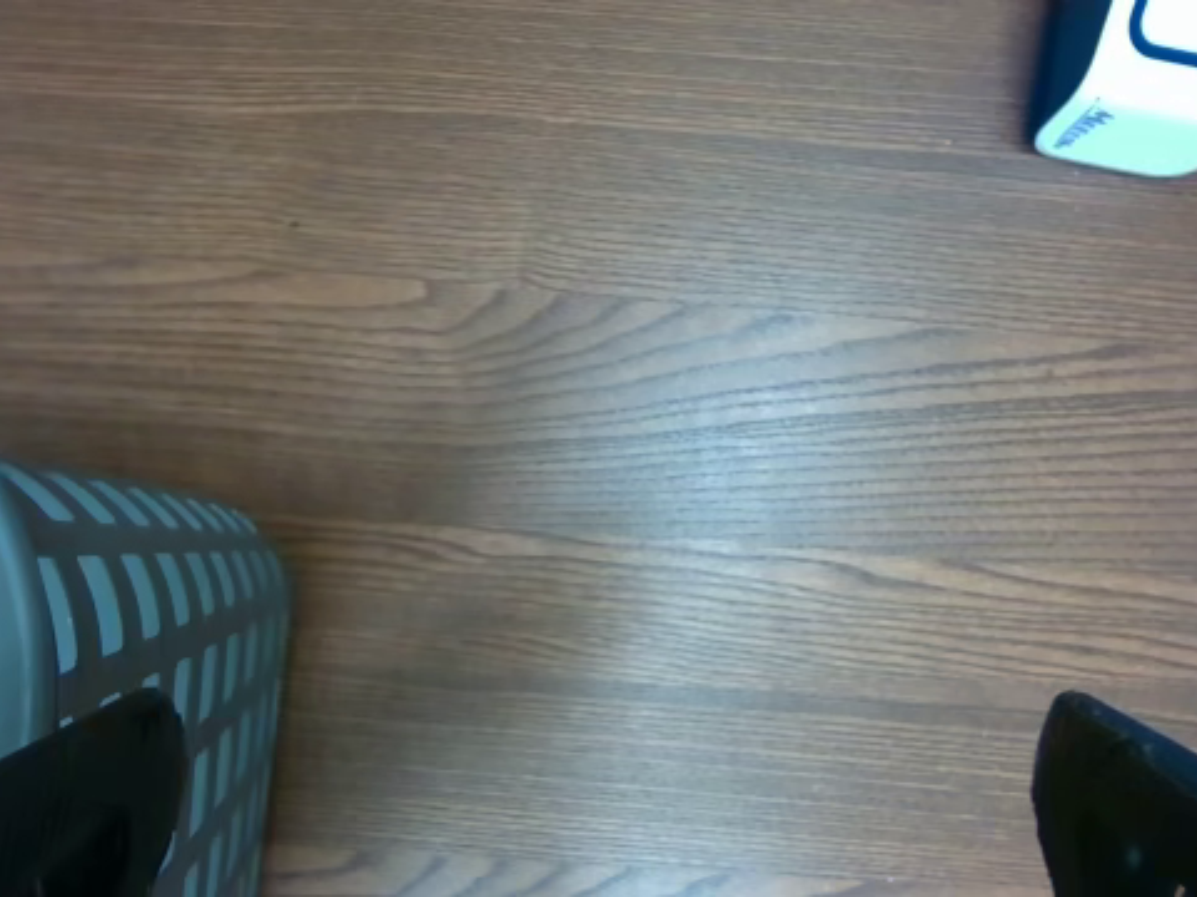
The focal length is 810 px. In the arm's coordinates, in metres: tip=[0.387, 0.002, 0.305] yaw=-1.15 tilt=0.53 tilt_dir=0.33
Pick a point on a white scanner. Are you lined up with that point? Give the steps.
White scanner: at (1163, 71)
Spot straight below the gripper: (566, 558)
Gap right in the picture ≈ 0.268 m
Gap up in the picture ≈ 0.227 m
Picture right, in the arm's axes = (cos(yaw), sin(yaw)) = (cos(-1.15), sin(-1.15)) = (0.408, -0.913)
Picture up, in the arm's axes = (-sin(yaw), cos(yaw)) = (0.913, 0.408)
Move = gap right × picture right + gap up × picture up = 0.268 × (0.408, -0.913) + 0.227 × (0.913, 0.408) = (0.317, -0.152) m
Goal = tip + move = (0.387, 0.002) + (0.317, -0.152) = (0.704, -0.150) m
Distance to move = √(0.317² + (-0.152)²) = 0.352 m
Lined up (within 0.02 m)? 0.352 ≥ 0.02, so no
